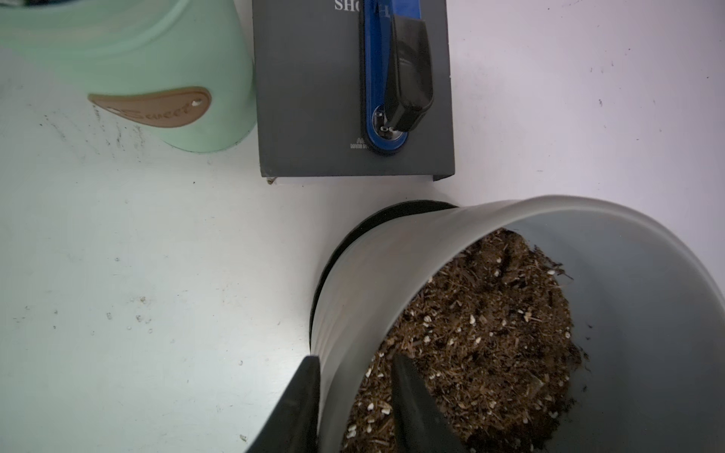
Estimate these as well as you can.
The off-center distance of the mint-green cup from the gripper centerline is 94 millimeters left.
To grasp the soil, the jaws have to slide right.
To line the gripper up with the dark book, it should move 42 millimeters left and 124 millimeters up.
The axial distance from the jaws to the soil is 48 millimeters.
